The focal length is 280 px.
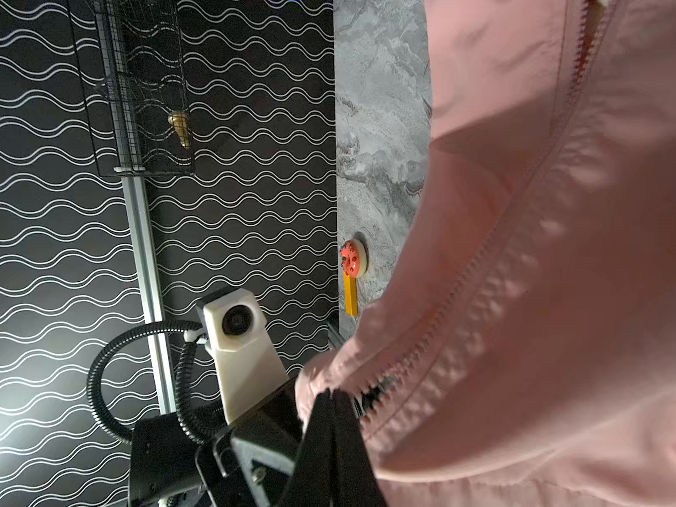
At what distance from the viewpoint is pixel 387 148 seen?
0.43 m

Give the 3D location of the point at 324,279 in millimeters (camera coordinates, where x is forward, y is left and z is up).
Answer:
(719, 36, -61)

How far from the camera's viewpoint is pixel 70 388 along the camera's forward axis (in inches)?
21.20

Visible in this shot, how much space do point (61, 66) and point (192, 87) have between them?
0.20 m

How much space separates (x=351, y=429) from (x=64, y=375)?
28.10 inches

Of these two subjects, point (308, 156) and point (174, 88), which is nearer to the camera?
point (174, 88)

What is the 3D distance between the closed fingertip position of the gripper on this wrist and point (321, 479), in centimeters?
3.4

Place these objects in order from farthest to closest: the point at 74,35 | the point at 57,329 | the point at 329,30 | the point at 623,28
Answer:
the point at 329,30 → the point at 57,329 → the point at 74,35 → the point at 623,28

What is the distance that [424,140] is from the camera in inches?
13.96

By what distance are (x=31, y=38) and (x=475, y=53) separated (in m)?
0.65

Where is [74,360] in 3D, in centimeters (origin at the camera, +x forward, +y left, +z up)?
(53.2, 50.2, -19.0)

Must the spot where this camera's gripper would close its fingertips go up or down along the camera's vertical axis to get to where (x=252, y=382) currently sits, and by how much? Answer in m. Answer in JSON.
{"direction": "down", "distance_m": 0.033}

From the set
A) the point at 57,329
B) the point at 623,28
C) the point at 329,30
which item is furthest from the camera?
the point at 329,30

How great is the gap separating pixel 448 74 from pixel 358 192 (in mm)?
290

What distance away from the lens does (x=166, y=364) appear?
57.7 cm

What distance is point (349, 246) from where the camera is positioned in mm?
531

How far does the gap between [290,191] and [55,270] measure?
1.481ft

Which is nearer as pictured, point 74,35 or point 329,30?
point 74,35

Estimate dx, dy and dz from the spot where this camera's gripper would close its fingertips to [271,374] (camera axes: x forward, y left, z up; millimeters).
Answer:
(104, 44, -31)

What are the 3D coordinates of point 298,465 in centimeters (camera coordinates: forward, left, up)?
(6.5, 0.9, -4.5)

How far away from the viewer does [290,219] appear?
0.66 metres

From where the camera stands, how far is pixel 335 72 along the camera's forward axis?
0.56 meters

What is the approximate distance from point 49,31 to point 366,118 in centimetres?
52.7

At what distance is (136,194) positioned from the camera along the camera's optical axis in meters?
0.50

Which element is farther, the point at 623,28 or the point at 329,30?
the point at 329,30

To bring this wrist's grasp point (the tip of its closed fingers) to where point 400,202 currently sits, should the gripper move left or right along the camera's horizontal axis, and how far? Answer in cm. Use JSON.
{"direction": "right", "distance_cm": 9.3}

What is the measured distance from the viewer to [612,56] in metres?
0.15
